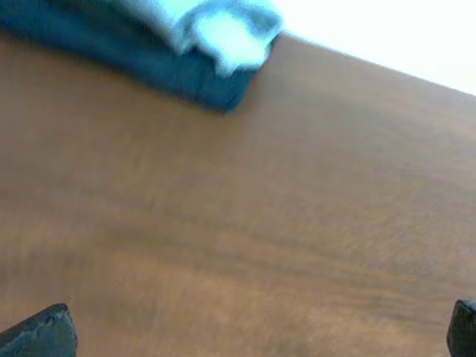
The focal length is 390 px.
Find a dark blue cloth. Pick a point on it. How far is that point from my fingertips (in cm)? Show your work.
Where the fingertips would meet: pixel (261, 323), depth ≈ 9.5 cm
Dark blue cloth: pixel (62, 20), depth ≈ 34.1 cm
Forward = object depth - fingertip depth = 34.1 - 9.5 = 24.6 cm
Right of the fingertips ≈ -18.0 cm
Down from the fingertips ≈ -18.1 cm
Straight-line distance = √(forward² + right² + down²) = √(24.6² + (-18.0)² + (-18.1)²) = 35.5 cm
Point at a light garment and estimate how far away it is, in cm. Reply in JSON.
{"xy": [207, 8], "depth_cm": 32.7}
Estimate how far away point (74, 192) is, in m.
0.255
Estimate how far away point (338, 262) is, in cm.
27.1
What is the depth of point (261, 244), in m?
0.264
